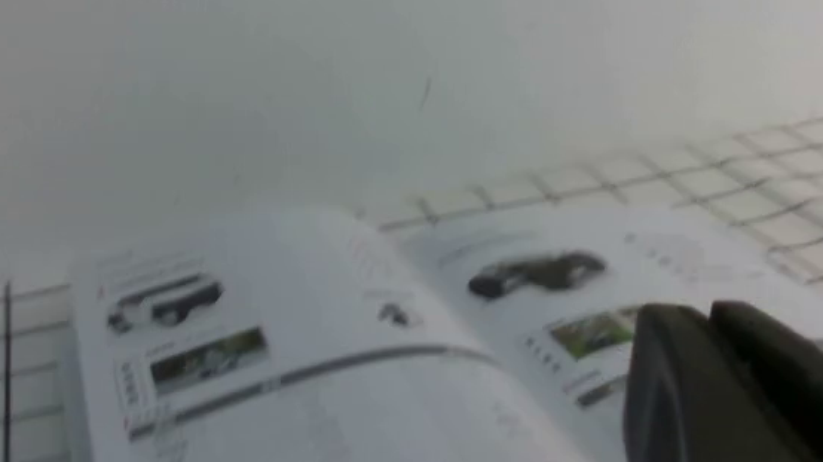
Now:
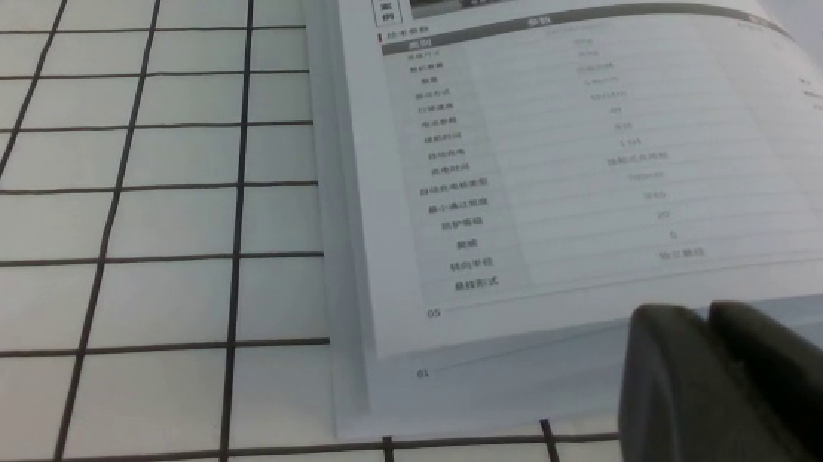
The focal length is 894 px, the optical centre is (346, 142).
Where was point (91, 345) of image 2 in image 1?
out of view
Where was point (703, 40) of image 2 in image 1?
[408, 382]
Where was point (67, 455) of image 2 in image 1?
out of view
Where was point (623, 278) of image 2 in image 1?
out of view
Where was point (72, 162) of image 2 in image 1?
out of view
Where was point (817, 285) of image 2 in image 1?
out of view
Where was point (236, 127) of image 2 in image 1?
out of view
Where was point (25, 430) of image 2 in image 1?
out of view
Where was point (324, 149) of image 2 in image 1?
out of view
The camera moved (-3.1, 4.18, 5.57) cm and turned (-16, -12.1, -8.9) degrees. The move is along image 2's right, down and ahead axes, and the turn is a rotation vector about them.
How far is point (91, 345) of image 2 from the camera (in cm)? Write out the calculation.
In image 1: out of view, so can't triangulate
Estimated depth ≈ 29.7 cm
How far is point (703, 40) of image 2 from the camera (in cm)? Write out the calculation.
In image 1: (408, 382)
Lens distortion: small
Corrected for the turn = (408, 382) rotated by (16, 12.1, 8.9) degrees = (579, 152)
Shift in x = 579 − 703 = -124 px
Pixels from centre = 579 − 346 = 233 px
Depth = (focal length × move right − pixels from centre × move ahead) / shift = (894 × (-3.1) − 233 × 5.57) / (-124) = (-2771.4 − 1297.81) / (-124) = -4069.21 / (-124) = 32.8 cm
